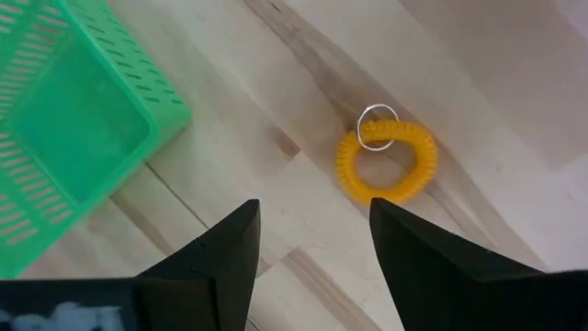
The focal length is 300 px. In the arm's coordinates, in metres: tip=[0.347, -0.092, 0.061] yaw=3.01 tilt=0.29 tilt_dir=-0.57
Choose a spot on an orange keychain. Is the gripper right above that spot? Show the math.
Orange keychain: pixel (386, 160)
Where the gripper would land: (341, 171)
Error right in the image: about 0.024 m
Error up in the image: about 0.007 m
Image right, in the arm's axes = (cos(yaw), sin(yaw)) = (cos(3.01), sin(3.01)) = (-0.991, 0.131)
Image up, in the arm's axes = (-sin(yaw), cos(yaw)) = (-0.131, -0.991)
Move = error right * image right + error up * image up = 0.024 * (-0.991, 0.131) + 0.007 * (-0.131, -0.991) = (-0.025, -0.004) m
New position = tip + move = (0.347, -0.092) + (-0.025, -0.004) = (0.322, -0.096) m
Length of the move = sqrt((-0.025)^2 + (-0.004)^2) = 0.025 m
Lined up (within 0.02 m)? 0.025 >= 0.02, so no
